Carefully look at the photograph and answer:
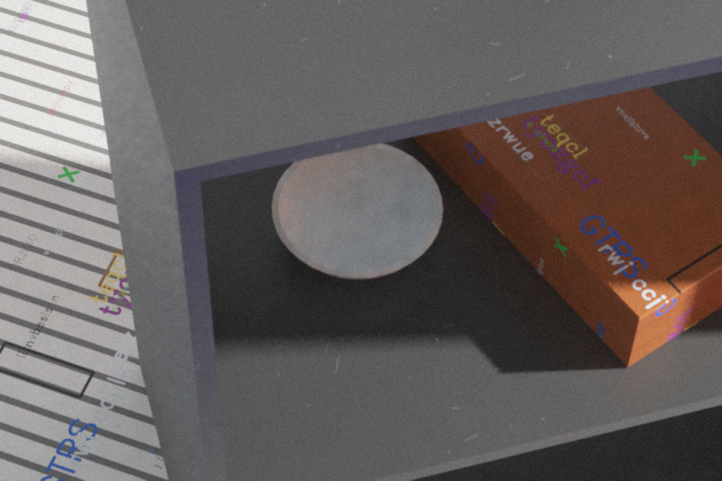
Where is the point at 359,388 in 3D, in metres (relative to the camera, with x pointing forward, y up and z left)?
(0.826, -0.064, 0.000)

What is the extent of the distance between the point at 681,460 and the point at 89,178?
40.6 cm

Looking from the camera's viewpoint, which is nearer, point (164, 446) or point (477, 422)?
point (477, 422)

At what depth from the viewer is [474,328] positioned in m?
0.84

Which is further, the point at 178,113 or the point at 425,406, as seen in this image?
the point at 425,406

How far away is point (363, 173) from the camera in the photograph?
883mm

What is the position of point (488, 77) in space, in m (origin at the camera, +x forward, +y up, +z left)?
(0.621, 0.053, -0.042)

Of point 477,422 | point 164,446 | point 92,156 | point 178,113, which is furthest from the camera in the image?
point 92,156

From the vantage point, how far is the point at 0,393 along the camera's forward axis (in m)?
1.10

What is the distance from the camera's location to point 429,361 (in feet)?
2.74

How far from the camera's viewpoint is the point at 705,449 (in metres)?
1.08

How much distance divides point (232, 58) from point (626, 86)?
0.426ft

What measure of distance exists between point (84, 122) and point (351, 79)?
0.63 meters

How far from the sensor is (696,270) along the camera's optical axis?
2.683 feet

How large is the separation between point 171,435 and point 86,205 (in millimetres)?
277

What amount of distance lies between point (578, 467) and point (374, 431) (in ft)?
0.95

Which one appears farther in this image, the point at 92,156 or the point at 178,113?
the point at 92,156

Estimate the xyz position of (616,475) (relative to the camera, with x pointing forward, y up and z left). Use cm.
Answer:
(107.1, -13.2, -14.3)

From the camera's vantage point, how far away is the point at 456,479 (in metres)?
1.07

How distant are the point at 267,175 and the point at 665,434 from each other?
1.061 feet

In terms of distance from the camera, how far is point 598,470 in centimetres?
107.2

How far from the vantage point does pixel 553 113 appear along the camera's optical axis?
0.87 m

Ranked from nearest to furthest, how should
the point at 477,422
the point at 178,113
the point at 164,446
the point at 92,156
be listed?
1. the point at 178,113
2. the point at 477,422
3. the point at 164,446
4. the point at 92,156
